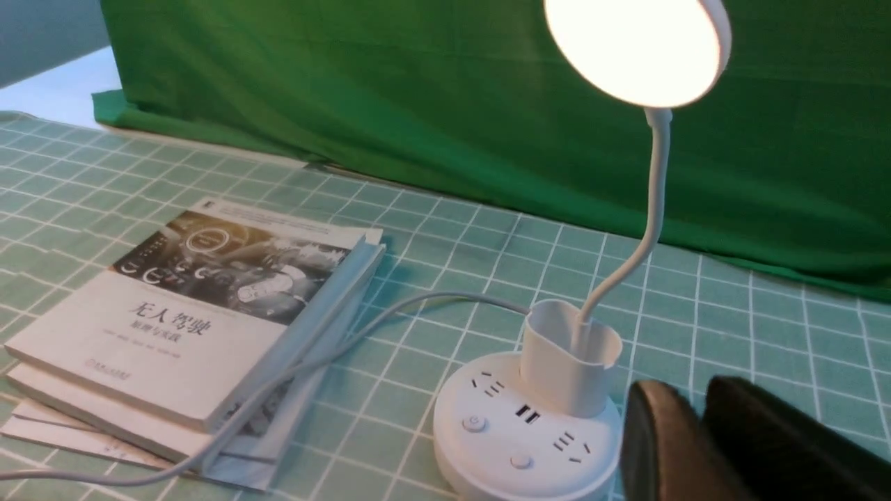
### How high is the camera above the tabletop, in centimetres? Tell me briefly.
It's 39.4 cm up.

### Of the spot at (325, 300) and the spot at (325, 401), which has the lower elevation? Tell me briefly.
It's the spot at (325, 401).

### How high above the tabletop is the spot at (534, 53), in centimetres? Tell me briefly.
Its height is 17.0 cm.

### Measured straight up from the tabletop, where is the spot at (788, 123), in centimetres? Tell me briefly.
Its height is 14.5 cm.

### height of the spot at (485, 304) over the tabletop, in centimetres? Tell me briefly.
It's 0.0 cm up.

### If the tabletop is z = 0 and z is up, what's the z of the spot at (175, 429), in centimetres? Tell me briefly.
It's 2.5 cm up.

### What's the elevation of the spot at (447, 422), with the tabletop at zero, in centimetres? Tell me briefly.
Its height is 2.9 cm.

